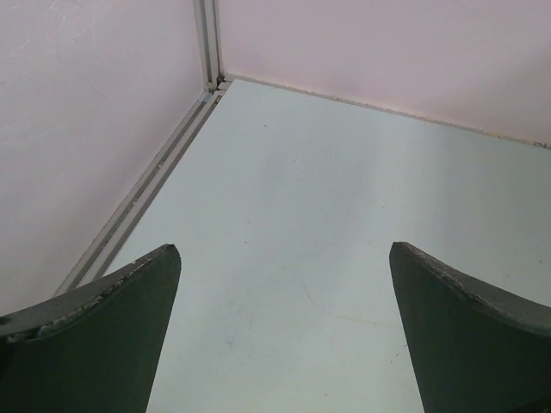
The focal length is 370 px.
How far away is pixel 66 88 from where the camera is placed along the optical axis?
0.412m

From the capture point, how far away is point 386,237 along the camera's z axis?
19.31 inches

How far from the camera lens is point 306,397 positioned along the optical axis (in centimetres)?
36.7

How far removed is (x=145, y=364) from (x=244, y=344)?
30.0cm

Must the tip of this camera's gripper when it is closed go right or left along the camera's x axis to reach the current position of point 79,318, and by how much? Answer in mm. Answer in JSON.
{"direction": "left", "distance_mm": 45}

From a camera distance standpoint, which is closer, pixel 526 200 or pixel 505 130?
pixel 526 200

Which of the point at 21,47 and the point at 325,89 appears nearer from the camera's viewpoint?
the point at 21,47

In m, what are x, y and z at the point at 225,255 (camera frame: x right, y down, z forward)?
(-0.062, 0.062, 0.464)

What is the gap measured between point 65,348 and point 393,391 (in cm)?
37.5

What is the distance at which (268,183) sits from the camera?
541mm

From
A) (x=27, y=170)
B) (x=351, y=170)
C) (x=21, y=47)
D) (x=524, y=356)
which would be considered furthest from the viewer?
(x=351, y=170)

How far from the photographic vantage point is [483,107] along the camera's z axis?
62.0 cm

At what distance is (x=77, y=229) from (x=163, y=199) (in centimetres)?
11.4

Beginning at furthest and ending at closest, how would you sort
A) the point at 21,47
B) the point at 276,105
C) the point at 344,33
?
the point at 276,105
the point at 344,33
the point at 21,47

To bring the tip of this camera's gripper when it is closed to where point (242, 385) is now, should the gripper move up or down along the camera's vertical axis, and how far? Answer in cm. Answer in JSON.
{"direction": "down", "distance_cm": 16.1}

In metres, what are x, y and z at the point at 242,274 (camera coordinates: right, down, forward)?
(-0.040, 0.082, 0.450)

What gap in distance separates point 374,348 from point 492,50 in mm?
479

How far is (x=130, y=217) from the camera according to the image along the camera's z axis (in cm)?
54.5

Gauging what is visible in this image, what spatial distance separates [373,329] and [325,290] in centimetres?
6.9

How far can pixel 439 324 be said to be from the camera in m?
0.101

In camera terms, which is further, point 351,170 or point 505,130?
point 505,130

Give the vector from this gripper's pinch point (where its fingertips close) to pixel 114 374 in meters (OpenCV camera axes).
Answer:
(-0.045, 0.024, -0.054)

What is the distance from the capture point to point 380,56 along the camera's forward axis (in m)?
0.612

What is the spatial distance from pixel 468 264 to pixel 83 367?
48.6 centimetres

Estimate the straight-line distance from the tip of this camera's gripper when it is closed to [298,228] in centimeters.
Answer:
34.6

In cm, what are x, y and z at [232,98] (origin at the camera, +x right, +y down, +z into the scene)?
(-7.6, -19.3, 66.5)

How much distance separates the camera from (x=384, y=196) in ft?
1.752
